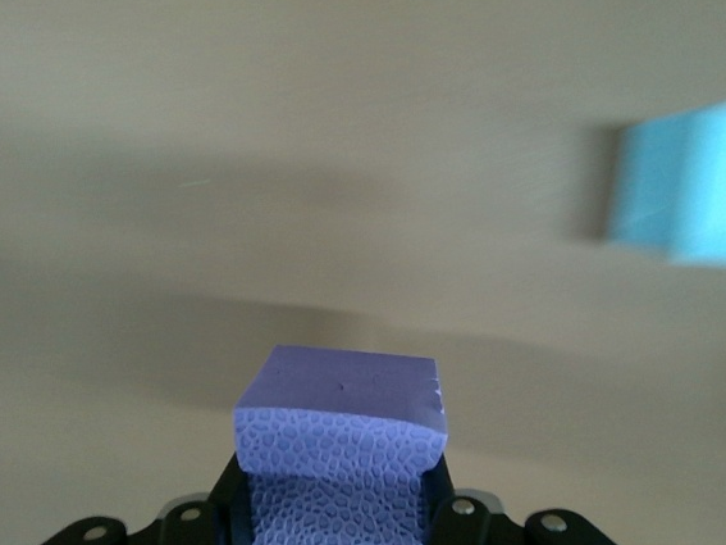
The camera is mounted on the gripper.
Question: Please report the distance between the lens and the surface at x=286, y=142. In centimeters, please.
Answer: 25.0

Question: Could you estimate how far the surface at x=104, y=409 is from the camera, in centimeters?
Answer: 27.8

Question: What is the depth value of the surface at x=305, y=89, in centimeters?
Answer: 24.5

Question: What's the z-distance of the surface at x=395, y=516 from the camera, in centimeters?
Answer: 13.1

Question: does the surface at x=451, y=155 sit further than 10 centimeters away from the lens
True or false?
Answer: True

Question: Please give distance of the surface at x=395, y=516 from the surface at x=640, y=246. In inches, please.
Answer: 7.8

